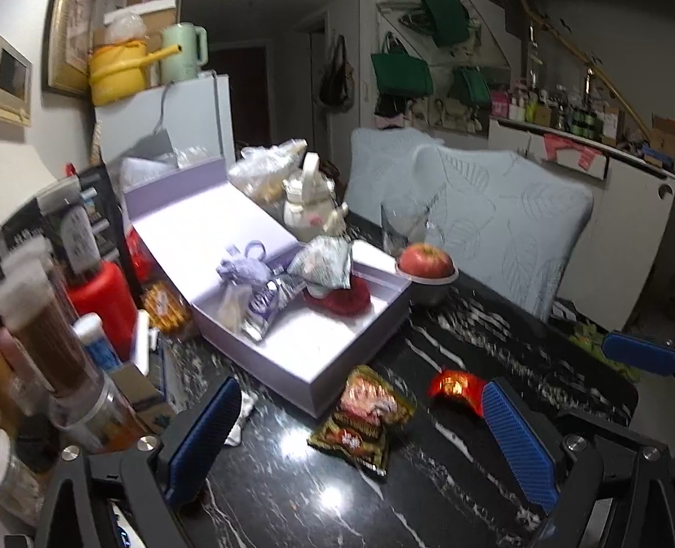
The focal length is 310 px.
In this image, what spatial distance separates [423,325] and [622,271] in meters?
1.50

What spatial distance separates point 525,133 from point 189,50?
168.3cm

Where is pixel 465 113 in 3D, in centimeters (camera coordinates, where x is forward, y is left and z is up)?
(224.0, -107.2, 140.6)

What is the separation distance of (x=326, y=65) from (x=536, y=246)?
2.35 meters

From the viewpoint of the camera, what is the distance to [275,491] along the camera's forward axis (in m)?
0.23

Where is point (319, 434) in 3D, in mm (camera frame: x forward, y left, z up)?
(277, 20, -159)

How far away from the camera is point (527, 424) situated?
0.232ft

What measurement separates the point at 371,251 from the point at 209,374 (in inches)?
13.76

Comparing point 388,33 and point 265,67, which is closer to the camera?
point 388,33

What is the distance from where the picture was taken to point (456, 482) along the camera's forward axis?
8.82 inches

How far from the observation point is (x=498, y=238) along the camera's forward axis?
60.1cm

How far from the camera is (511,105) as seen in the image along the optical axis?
1416mm

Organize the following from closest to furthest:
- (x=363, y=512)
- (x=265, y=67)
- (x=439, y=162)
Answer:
(x=363, y=512) < (x=439, y=162) < (x=265, y=67)

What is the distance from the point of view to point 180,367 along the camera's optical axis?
367mm

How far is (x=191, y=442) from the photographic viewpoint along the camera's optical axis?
0.07 metres

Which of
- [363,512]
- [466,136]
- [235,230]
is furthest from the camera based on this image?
[466,136]

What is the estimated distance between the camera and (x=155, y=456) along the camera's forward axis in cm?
6.3

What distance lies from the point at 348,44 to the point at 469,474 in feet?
8.38

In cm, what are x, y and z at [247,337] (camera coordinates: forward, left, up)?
(41.1, 12.6, -8.7)

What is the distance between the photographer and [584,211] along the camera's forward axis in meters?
0.44

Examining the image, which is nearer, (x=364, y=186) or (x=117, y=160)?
(x=117, y=160)

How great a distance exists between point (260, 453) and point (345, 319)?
0.23m
